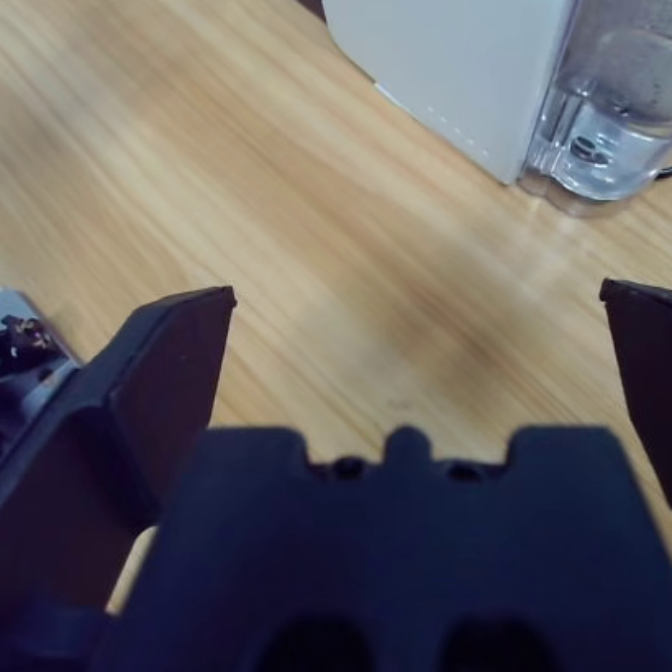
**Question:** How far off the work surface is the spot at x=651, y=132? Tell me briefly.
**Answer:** Its height is 0.089m.

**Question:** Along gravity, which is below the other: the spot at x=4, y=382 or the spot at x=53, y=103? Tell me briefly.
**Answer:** It's the spot at x=53, y=103.

